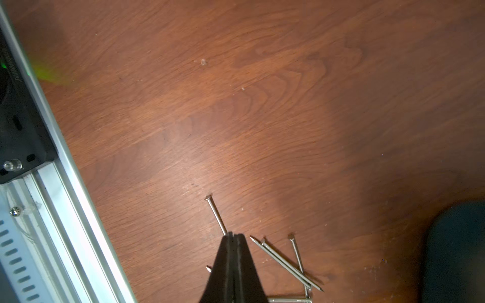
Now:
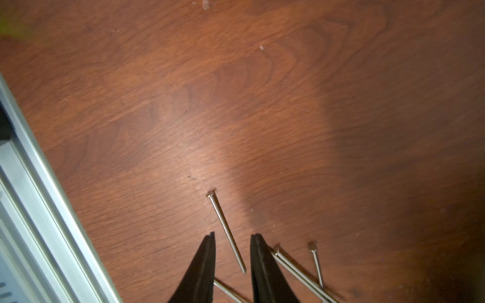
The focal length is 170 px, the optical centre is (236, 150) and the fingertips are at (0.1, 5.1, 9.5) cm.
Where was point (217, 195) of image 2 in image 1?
[214, 198]
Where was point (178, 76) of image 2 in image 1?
[184, 110]
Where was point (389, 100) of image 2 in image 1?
[335, 121]
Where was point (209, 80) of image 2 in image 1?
[207, 112]
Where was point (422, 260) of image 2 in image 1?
[378, 244]
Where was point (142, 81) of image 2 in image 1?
[157, 114]
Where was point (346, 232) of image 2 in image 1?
[317, 223]
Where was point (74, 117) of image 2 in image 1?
[105, 142]
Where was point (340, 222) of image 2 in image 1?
[311, 215]
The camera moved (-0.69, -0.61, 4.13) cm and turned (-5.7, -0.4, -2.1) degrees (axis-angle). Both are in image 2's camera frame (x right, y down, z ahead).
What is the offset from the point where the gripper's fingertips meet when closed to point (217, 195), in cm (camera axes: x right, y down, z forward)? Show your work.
Match in image 1: (214, 198)
Lens distortion: small
Corrected for the turn = (214, 198) rotated by (5.7, 0.4, 2.1) degrees = (214, 179)
Disparity in y = 179 - 195 = -16 px
Pixels from centre = 179 - 150 = 29 px
Depth = (focal length * move down - pixels from centre * move ahead) / disparity = (170 * (-0.61) - 29 * 4.13) / (-16) = (-103.7 - 119.77) / (-16) = -223.47 / (-16) = 14.0 cm
Right of the camera ≈ -1.6 cm
Down from the camera ≈ 3.5 cm
From the fingertips = (right, down, depth) - fingertips = (-1.6, 3.5, 14.0) - (0.1, 5.1, 9.5) = (-1.7, -1.6, 4.5) cm
If I closed now, would that point be between the fingertips? no
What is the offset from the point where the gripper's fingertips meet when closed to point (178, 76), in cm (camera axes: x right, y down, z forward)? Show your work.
Match in image 1: (184, 110)
Lens distortion: small, but non-square pixels can throw off triangulation
Estimated depth ≈ 11.8 cm
Right of the camera ≈ -4.0 cm
Down from the camera ≈ -4.7 cm
From the fingertips = (right, down, depth) - fingertips = (-4.0, -4.7, 11.8) - (0.1, 5.1, 9.5) = (-4.1, -9.8, 2.3) cm
If I closed now, would that point be between the fingertips? no
